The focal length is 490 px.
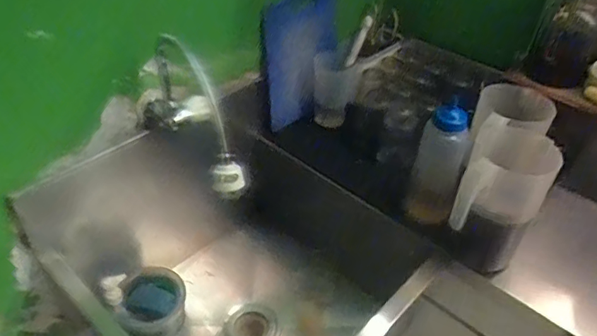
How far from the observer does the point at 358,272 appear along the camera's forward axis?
107.5cm

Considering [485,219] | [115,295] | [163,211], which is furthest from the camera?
[163,211]

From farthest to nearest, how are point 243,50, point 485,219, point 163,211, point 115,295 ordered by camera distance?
point 163,211
point 243,50
point 115,295
point 485,219

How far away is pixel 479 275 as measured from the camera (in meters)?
0.902

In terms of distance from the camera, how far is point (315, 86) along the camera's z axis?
114.6cm

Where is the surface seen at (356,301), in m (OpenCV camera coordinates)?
(0.130, 0.302, 1.115)

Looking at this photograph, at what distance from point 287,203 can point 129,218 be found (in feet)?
1.319

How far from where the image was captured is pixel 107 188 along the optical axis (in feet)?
3.976

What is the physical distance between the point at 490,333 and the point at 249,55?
777 mm

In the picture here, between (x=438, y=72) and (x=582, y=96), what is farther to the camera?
(x=438, y=72)

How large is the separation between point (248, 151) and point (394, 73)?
399mm

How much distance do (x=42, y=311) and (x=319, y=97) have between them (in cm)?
74.3

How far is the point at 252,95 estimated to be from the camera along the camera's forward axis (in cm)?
117.3

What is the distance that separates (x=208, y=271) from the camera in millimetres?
1194

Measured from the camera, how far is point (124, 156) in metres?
1.180

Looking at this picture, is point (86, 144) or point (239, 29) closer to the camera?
point (86, 144)

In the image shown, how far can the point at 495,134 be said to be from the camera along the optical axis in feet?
2.882

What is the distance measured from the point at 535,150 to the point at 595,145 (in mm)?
156

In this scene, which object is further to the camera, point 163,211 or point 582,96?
point 163,211

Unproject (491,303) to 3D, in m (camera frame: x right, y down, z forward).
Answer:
(0.366, 0.257, 0.936)

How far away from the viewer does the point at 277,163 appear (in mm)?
1182

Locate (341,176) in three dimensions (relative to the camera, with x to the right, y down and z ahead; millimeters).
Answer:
(118, 23, 1343)

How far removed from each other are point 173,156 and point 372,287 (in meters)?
0.556
